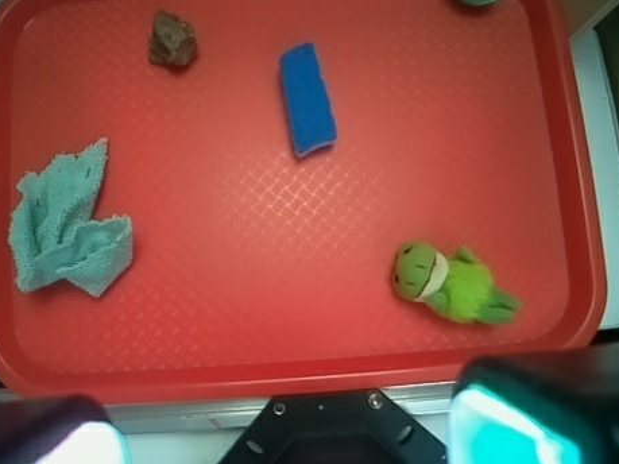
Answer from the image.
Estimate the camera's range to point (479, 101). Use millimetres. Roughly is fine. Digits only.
318
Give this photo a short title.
Plush toy and odds and ends on a tray
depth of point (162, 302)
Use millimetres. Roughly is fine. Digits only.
284
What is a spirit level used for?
It is used to check whether a surface is perfectly horizontal or vertical.
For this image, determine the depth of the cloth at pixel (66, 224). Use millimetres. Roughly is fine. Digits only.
272
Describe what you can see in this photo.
A camera looks down at a red tray with a few small things spread out on it. There is a crumpled teal cloth on the left, a brown lump near the top left, a blue block near the top middle and a green plush toy at the lower right. Parts of a gripper show along the bottom edge, and a green object is partly cut off at the top right.
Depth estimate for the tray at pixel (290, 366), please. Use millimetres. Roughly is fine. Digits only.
279
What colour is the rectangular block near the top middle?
Blue
